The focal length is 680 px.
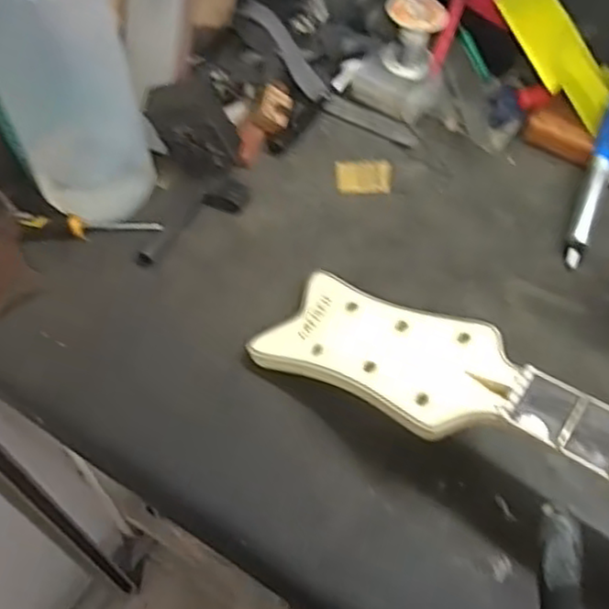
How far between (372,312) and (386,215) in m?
0.135

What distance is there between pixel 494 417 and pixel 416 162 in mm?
309

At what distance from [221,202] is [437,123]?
238 mm

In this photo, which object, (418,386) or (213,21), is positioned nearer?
(418,386)

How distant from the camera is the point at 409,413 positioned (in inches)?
17.37

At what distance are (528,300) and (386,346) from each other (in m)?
0.151

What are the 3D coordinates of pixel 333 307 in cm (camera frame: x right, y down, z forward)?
(2.3, 0.3, 52.7)

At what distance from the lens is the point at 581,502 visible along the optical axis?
1.509 ft

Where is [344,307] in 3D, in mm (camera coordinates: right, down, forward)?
(31, 3, 521)

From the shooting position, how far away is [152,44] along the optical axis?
1.967 feet

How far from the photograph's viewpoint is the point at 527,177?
632 mm

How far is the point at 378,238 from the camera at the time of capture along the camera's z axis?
1.961 ft

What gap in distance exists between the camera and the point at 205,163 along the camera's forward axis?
62.6 centimetres

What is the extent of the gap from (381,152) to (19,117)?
31.4 cm

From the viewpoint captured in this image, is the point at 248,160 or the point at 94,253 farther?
the point at 248,160

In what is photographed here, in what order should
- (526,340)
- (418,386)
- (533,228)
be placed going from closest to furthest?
(418,386), (526,340), (533,228)

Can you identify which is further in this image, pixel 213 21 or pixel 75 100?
pixel 213 21

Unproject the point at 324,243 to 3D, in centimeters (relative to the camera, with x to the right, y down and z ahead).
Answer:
(1.8, -5.2, 59.0)

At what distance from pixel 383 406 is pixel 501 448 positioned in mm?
94

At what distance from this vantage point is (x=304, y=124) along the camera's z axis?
669 mm

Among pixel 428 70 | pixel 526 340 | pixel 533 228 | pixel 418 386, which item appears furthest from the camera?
pixel 428 70

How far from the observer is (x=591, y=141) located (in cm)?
61.4

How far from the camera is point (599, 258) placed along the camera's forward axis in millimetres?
573
